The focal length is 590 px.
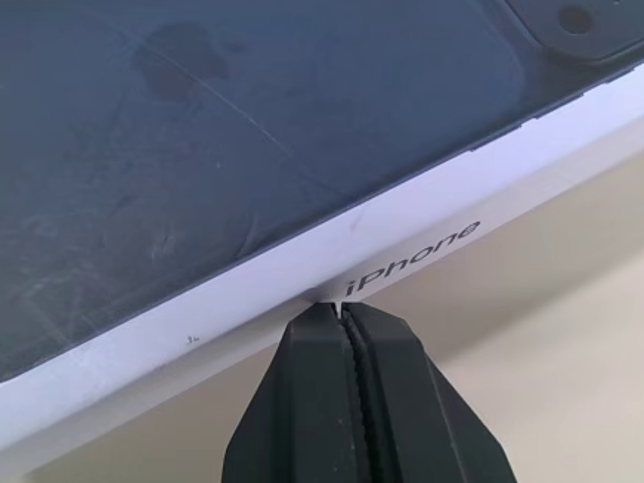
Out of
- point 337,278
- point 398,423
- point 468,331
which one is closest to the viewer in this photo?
point 398,423

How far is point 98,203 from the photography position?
0.088 metres

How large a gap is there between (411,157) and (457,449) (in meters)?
0.049

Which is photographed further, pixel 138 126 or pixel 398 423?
pixel 138 126

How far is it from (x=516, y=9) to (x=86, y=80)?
75 mm

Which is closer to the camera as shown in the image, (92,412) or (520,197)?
(92,412)

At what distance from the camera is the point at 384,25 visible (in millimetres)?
104

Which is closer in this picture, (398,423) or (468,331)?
(398,423)

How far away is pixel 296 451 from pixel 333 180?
0.046 m

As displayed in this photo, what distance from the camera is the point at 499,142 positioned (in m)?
0.099

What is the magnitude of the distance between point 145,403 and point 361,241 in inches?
1.74

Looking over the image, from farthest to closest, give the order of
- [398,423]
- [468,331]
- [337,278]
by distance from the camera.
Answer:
[468,331] > [337,278] > [398,423]

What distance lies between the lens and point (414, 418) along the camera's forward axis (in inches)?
2.58

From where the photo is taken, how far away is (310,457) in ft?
0.197

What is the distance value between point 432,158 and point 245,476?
0.058 meters

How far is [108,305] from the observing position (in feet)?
0.272

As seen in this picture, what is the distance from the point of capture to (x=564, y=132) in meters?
0.100

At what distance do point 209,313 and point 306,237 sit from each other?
19 millimetres

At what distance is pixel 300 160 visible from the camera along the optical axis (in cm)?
9.4

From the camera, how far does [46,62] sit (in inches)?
3.82

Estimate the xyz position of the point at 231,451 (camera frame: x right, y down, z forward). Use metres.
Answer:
(-0.011, 0.025, 0.068)

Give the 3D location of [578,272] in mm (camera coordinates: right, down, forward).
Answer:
(62, 8, 145)

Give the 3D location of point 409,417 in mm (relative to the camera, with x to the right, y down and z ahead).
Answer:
(10, 20, 66)
